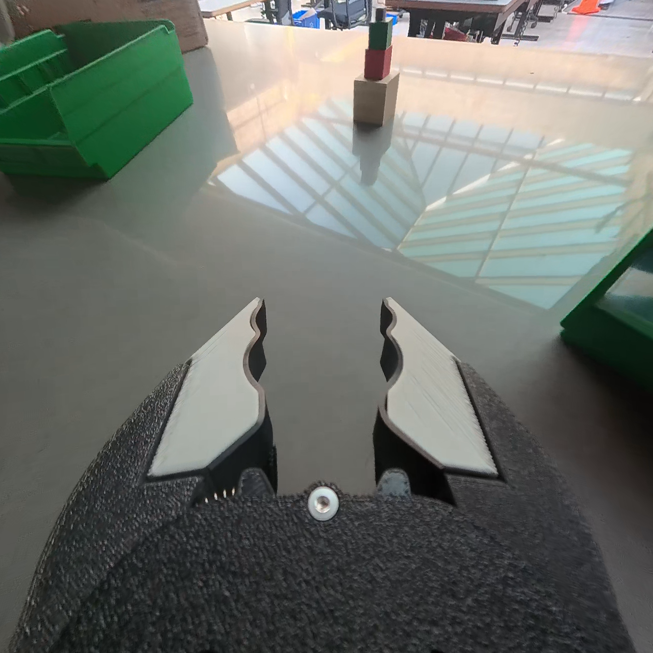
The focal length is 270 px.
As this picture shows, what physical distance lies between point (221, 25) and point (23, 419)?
3.863 ft

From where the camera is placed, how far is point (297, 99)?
1.619 ft

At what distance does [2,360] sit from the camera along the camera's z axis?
0.229 m

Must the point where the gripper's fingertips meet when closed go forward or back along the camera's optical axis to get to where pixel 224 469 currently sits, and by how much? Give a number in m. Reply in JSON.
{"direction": "back", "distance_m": 0.089}

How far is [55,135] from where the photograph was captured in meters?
0.461

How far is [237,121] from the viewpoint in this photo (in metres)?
0.460

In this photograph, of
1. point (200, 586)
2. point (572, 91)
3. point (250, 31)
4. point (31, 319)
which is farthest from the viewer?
point (250, 31)

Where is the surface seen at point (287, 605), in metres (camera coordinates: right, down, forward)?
(-0.006, 0.041, 0.040)

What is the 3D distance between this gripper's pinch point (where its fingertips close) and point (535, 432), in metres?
0.160

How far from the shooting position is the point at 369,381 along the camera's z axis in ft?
0.663

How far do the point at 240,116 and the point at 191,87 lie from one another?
0.678 ft

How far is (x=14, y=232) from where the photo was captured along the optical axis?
0.325m

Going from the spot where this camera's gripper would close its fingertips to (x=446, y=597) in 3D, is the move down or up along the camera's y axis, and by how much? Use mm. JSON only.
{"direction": "down", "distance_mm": 55}

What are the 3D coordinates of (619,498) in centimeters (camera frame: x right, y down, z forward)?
(16.7, 9.8, 15.6)

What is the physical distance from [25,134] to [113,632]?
0.674 metres

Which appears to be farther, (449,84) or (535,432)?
(449,84)

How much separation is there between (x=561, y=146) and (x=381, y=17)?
0.284 meters

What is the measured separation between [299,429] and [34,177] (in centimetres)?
53.3

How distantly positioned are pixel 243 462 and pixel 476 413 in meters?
0.062

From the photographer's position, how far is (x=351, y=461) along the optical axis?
0.174 meters

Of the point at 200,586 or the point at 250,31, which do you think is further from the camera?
the point at 250,31

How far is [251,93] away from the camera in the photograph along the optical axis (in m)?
0.525

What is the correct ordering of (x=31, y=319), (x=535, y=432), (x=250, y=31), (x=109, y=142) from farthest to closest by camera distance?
1. (x=250, y=31)
2. (x=109, y=142)
3. (x=31, y=319)
4. (x=535, y=432)

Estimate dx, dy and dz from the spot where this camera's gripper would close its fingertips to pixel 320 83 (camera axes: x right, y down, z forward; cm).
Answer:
(-1.2, -45.6, 37.7)

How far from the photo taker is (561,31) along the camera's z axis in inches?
146.54

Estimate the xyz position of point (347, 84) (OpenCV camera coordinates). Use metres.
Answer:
(0.039, -0.459, 0.519)

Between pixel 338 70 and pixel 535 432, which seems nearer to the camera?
pixel 535 432
